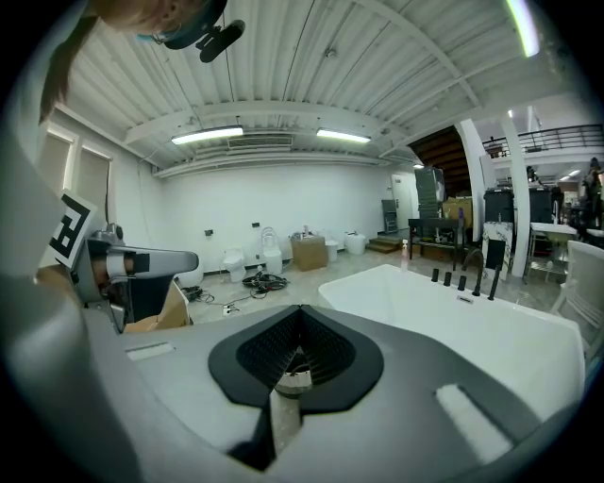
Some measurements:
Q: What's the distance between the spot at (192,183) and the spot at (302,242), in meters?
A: 2.898 m
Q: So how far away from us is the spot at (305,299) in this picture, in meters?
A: 1.816 m
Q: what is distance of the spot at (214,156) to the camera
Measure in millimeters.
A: 2479 mm
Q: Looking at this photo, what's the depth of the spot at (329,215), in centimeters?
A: 373.5 cm
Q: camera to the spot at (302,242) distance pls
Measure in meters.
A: 2.764 m
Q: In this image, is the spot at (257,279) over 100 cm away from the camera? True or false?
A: true
